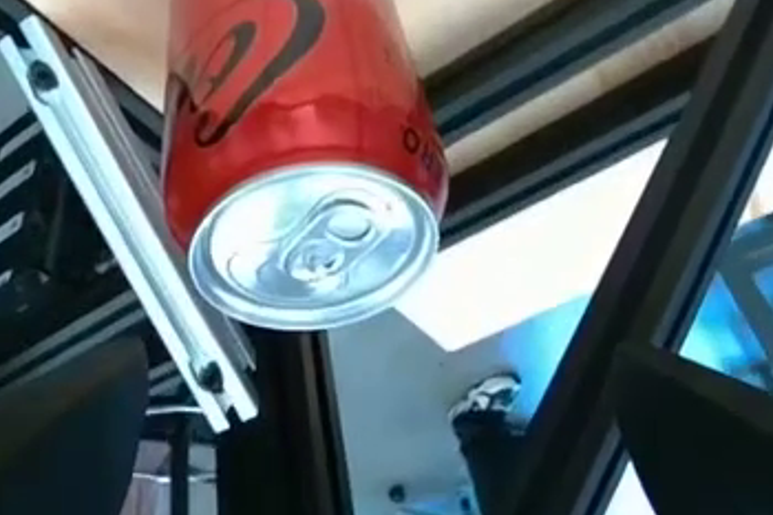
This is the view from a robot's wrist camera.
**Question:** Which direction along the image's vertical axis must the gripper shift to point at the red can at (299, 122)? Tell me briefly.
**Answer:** Go up to aim at the red can at (299, 122).

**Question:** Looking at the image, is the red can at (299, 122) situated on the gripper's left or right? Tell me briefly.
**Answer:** That's left.

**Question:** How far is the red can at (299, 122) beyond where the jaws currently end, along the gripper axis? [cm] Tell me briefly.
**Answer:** 4.1 cm along the approach axis.

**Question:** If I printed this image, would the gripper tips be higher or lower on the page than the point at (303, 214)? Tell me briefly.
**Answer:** The gripper tips are lower in the image.

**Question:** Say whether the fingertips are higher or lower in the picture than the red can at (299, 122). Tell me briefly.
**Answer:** In the picture, the fingertips appear lower than the red can at (299, 122).

